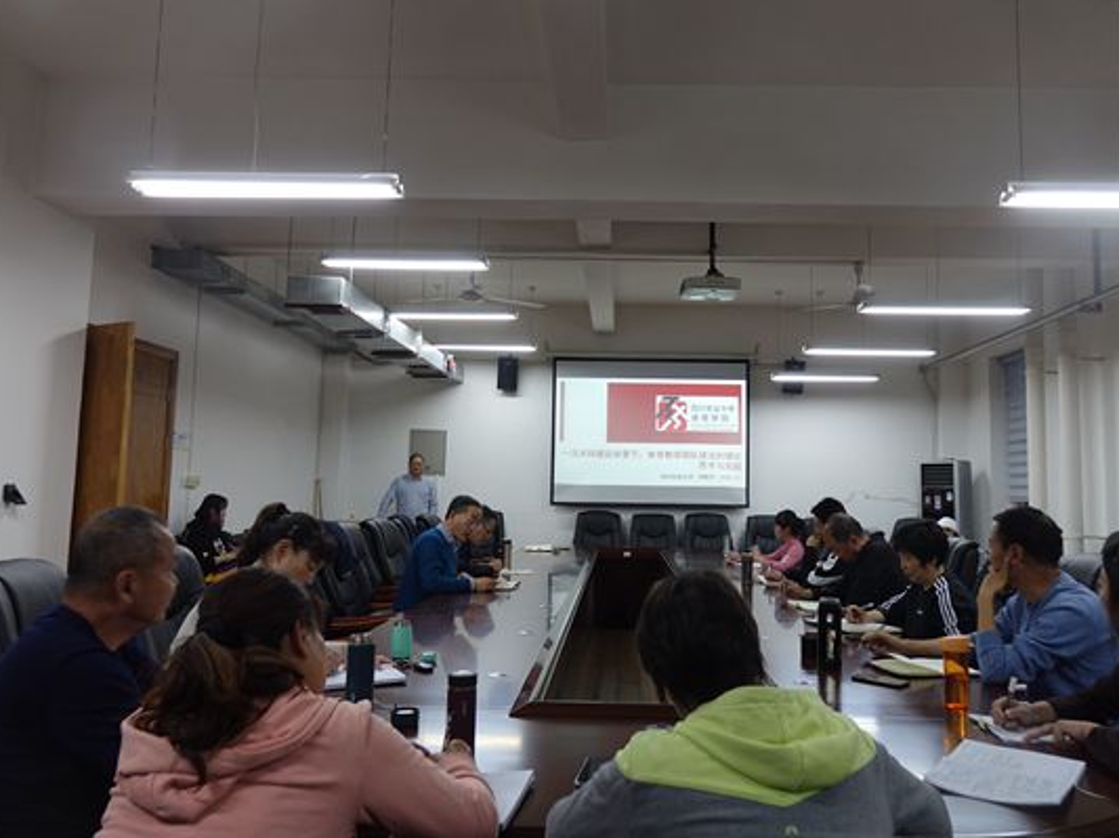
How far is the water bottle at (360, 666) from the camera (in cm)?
190.9
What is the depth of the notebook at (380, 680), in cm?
222.2
